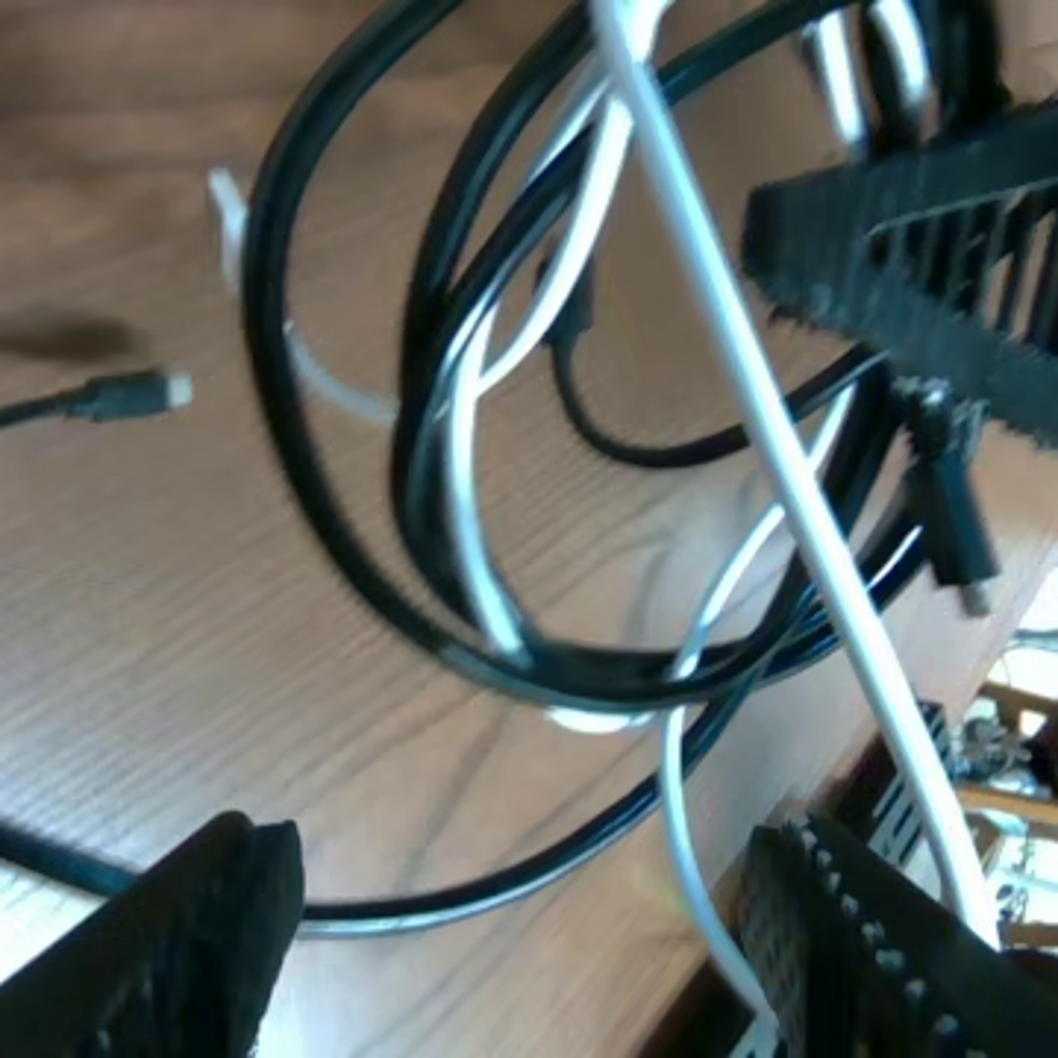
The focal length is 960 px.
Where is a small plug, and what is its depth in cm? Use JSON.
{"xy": [139, 395], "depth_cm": 24.1}
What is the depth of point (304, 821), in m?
0.289
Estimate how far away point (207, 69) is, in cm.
25.5
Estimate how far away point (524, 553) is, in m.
0.350
